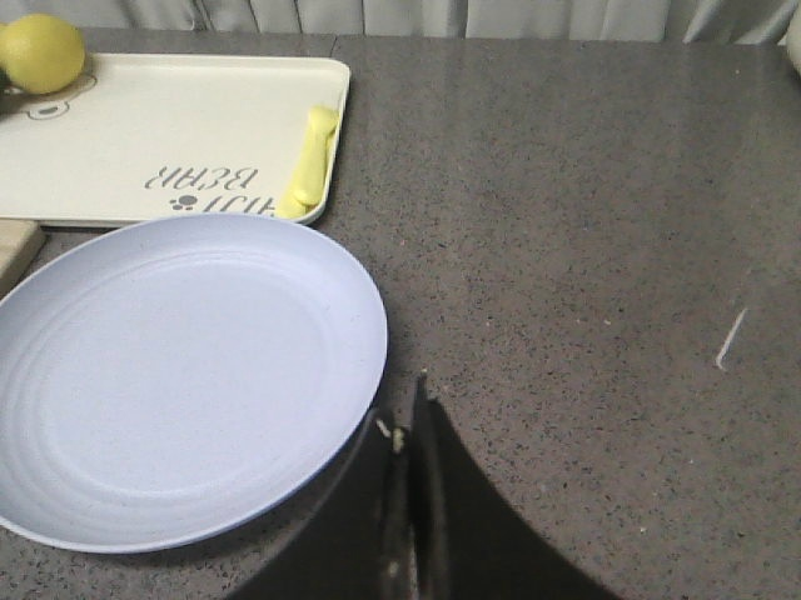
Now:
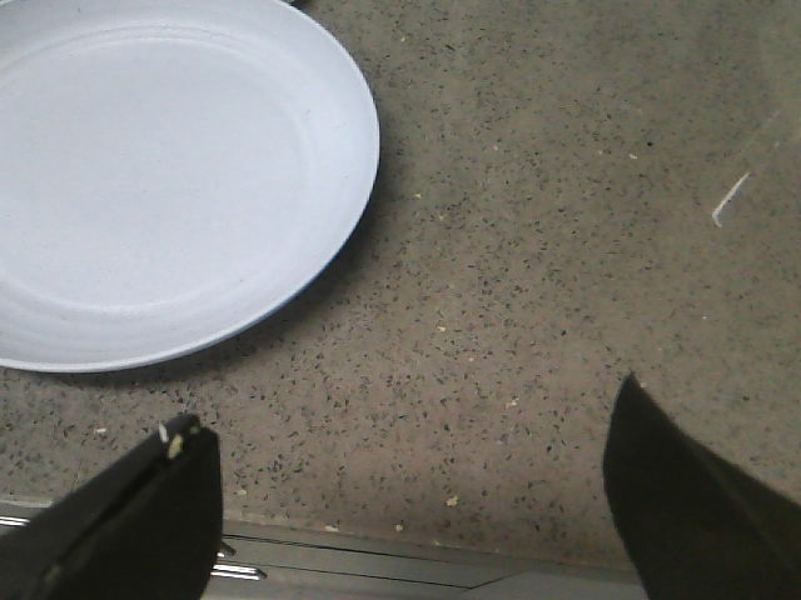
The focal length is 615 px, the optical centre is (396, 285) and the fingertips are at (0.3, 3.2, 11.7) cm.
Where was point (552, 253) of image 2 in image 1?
[546, 412]
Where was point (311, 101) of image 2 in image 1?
[329, 300]
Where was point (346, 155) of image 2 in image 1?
[360, 342]
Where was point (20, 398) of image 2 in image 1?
[85, 581]
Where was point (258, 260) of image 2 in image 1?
[289, 440]
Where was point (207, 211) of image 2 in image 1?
[245, 400]
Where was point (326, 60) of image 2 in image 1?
[339, 265]
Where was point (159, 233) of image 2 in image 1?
[205, 422]
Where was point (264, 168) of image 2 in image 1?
[293, 358]
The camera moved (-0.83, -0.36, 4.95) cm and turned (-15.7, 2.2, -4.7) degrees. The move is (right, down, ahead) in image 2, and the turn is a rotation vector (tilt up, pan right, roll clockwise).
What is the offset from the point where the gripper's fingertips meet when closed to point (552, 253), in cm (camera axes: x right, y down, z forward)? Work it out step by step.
Match in image 1: (546, 412)
Lens distortion: small
With the camera's turn undone = (546, 412) rotated by (15.7, -2.2, 4.7) degrees = (515, 252)
Parallax in x = 515 − 552 = -37 px
Pixels from centre = 515 − 396 = 119 px
Depth = (focal length × move right − pixels from centre × move ahead) / parallax = (615 × (-0.83) − 119 × 4.95) / (-37) = (-510.45 − 589.05) / (-37) = -1099.5 / (-37) = 29.7 cm
Right of the camera = (x − centre x) × depth / focal length = (552 − 396) × 29.7 / 615 = 7.5 cm
Down from the camera = (y − centre y) × depth / focal length = (253 − 285) × 29.7 / 615 = -1.5 cm
Offset = (right, down, depth) − fingertips = (7.5, -1.5, 29.7) − (0.3, 3.2, 11.7) = (7.2, -4.7, 18.0) cm
If I closed now, would that point be between the fingertips? no
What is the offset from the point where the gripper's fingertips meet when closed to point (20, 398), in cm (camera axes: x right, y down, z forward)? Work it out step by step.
Match in image 1: (85, 581)
Lens distortion: small
With the camera's turn undone = (85, 581) rotated by (15.7, -2.2, 4.7) degrees = (66, 372)
Parallax in x = 66 − 20 = 46 px
Pixels from centre = 66 − 396 = -330 px
Depth = (focal length × move right − pixels from centre × move ahead) / parallax = (615 × (-0.83) − (-330) × 4.95) / 46 = (-510.45 − (-1633.5)) / 46 = 1123.05 / 46 = 24.4 cm
Right of the camera ≈ -14.8 cm
Down from the camera ≈ 4.4 cm
Offset = (right, down, depth) − fingertips = (-14.8, 4.4, 24.4) − (0.3, 3.2, 11.7) = (-15.1, 1.2, 12.7) cm
If I closed now, would that point be between the fingertips? no
